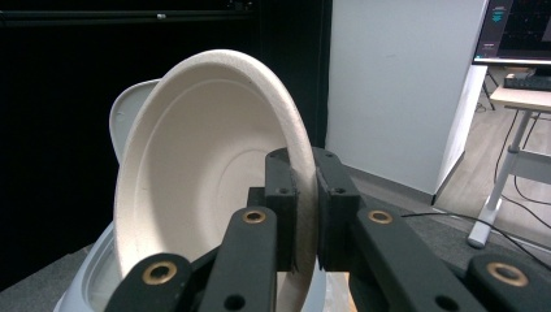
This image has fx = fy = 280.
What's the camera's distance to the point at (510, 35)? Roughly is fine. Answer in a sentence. Relative to the camera, the point at (510, 35) sits at a depth of 4 ft.
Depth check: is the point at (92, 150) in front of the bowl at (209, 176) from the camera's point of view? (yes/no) No
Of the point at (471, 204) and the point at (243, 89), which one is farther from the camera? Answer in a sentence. Measured from the camera, the farther of the point at (243, 89) and the point at (471, 204) is the point at (471, 204).
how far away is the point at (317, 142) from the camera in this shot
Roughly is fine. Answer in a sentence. Looking through the camera, the point at (317, 142) is about 6 ft away.
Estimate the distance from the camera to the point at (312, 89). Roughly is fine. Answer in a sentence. In this image, the depth of the point at (312, 89) is roughly 5 ft.
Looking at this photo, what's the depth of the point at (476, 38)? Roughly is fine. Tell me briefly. The point at (476, 38) sits 4 ft from the camera.
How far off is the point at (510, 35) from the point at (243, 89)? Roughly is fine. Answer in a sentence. The distance separating the point at (243, 89) and the point at (510, 35) is roughly 5 ft.
